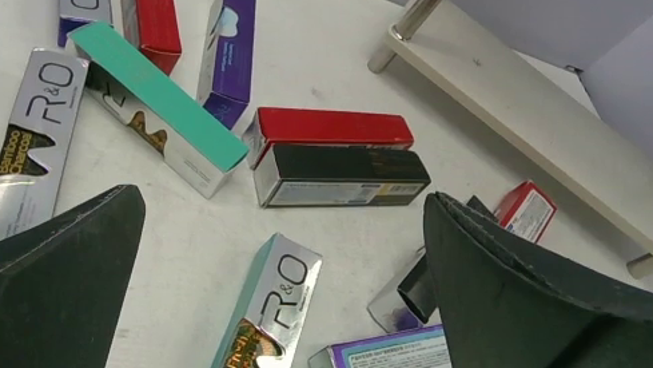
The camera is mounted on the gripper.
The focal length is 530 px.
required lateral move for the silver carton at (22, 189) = left
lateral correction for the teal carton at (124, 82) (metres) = 0.148 to the left
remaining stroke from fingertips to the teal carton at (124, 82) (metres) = 0.241
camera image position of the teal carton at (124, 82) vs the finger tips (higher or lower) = higher
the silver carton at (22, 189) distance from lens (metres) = 0.367
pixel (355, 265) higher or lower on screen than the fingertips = lower
